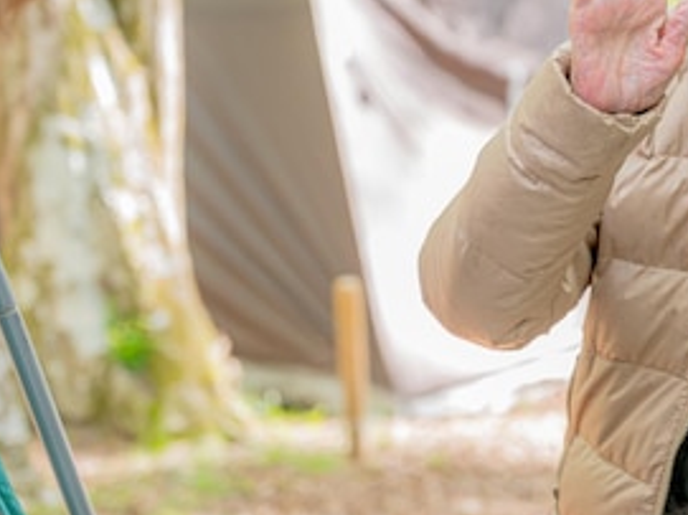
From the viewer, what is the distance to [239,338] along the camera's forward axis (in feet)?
28.6

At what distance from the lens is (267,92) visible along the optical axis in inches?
328

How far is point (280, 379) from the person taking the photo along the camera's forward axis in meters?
8.55

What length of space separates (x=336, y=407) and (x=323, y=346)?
272 mm

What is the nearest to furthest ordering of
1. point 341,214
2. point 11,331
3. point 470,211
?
point 470,211 → point 11,331 → point 341,214

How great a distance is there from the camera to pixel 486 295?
2081 millimetres

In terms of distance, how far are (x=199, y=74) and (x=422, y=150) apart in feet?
3.60

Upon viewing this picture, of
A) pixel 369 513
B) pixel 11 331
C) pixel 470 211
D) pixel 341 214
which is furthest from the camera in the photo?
pixel 341 214

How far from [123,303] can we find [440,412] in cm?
144

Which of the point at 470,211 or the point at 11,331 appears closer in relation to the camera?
the point at 470,211

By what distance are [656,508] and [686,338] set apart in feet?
0.62

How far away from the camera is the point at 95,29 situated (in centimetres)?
749

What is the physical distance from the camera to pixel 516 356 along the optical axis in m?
8.31

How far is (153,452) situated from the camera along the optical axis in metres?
7.54

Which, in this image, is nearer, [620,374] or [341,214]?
[620,374]

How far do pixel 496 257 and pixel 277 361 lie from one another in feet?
21.5

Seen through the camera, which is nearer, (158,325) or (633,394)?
(633,394)

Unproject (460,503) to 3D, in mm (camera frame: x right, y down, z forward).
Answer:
(417, 879, 6890)

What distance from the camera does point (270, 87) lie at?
833 centimetres

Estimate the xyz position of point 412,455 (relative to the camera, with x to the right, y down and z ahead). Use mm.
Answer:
(267, 770, 7519)

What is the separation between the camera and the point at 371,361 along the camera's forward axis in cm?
811

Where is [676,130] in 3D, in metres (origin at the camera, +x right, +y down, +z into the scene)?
(0.38, -0.14, 2.17)

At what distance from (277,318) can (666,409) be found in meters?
6.43
